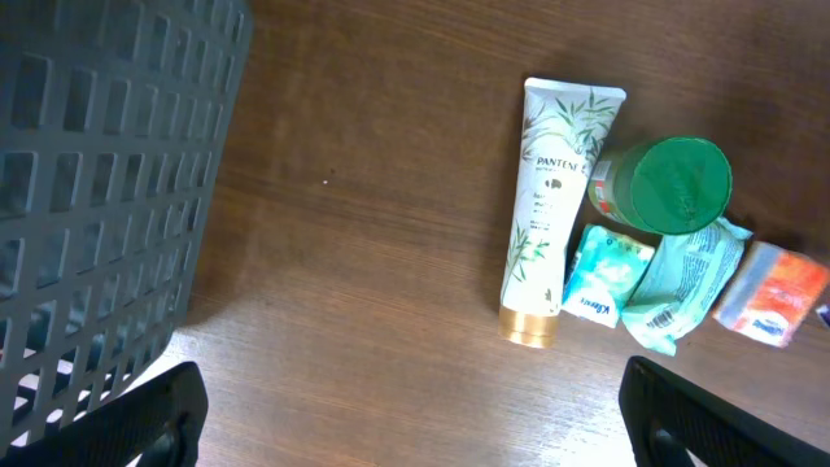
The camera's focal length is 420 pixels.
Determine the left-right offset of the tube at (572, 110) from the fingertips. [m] right: 0.121
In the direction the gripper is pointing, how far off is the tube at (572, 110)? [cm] 26.5
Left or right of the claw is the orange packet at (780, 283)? right
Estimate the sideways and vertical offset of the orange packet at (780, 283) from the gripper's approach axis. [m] right: 0.271, down: 0.097
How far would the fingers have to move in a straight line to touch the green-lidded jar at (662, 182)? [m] 0.251
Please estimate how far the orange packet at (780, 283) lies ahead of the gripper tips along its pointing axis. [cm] 19.3
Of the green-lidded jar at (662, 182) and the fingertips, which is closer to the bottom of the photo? the fingertips
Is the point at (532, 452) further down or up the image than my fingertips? down
